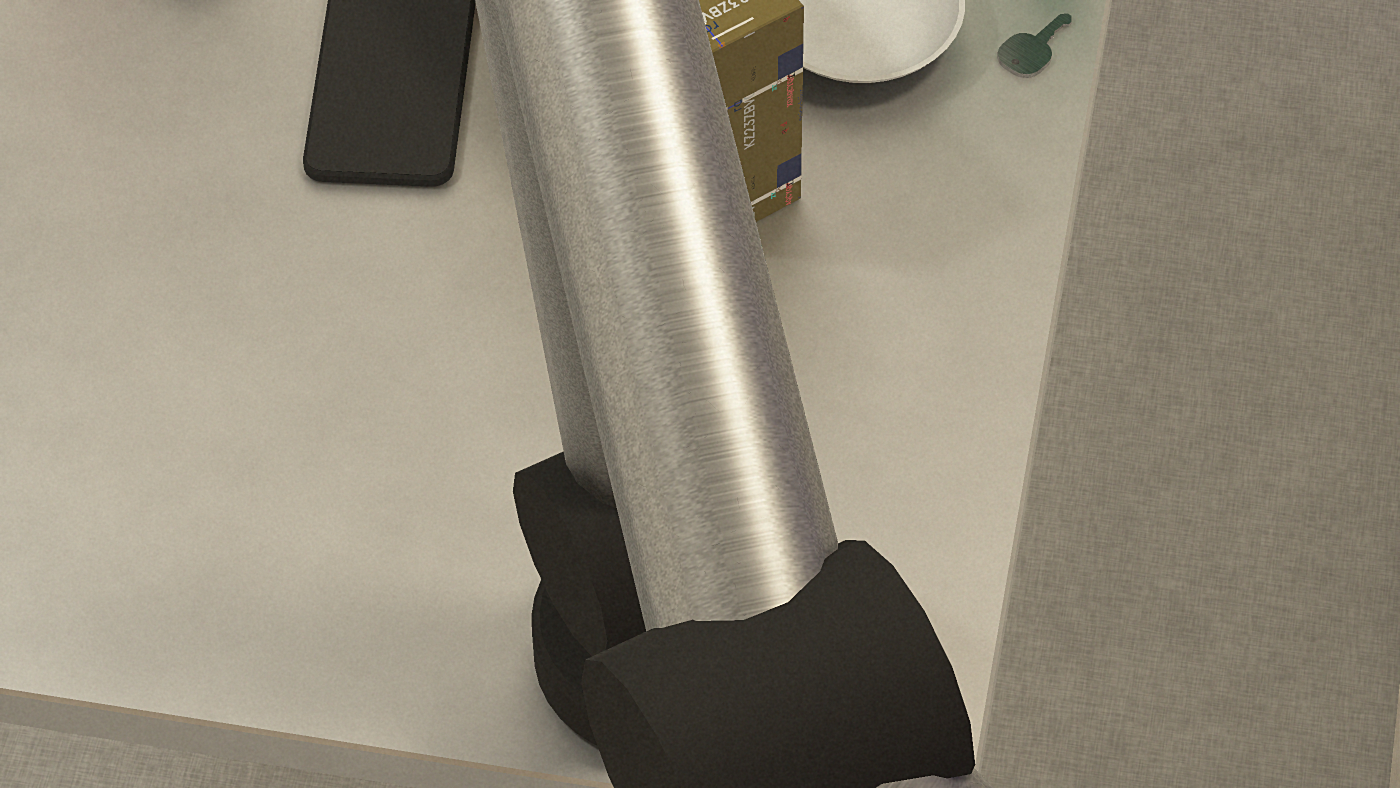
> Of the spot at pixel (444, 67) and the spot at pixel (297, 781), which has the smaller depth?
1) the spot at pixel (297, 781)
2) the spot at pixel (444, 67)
2
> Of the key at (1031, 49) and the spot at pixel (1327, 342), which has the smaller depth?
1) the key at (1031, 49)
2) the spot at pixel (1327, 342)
1
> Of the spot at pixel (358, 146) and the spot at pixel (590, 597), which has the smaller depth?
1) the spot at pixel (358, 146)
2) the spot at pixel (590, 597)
2
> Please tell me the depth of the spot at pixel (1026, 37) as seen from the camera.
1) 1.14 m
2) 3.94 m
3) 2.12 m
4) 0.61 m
3
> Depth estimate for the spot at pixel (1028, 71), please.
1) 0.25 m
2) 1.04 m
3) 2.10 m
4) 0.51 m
3
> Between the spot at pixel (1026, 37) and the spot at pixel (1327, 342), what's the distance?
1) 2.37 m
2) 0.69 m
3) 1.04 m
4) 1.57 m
3
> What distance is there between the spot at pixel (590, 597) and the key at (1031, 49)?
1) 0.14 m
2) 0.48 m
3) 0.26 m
2
